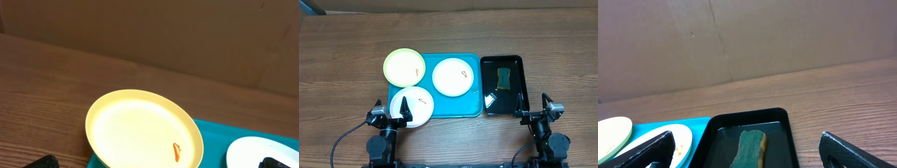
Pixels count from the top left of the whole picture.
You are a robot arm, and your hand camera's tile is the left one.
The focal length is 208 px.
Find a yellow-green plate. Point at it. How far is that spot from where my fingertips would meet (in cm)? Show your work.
Where the fingertips would meet: pixel (157, 166), depth ≈ 9.5 cm
Yellow-green plate: pixel (144, 136), depth ≈ 33.5 cm
Forward = object depth − fingertip depth = 33.5 − 9.5 = 24.0 cm
Right of the fingertips ≈ -2.3 cm
Down from the fingertips ≈ 3.6 cm
Straight-line distance = √(forward² + right² + down²) = √(24.0² + (-2.3)² + 3.6²) = 24.4 cm
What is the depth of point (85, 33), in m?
0.581
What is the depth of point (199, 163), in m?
0.300
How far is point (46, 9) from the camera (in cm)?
55.2
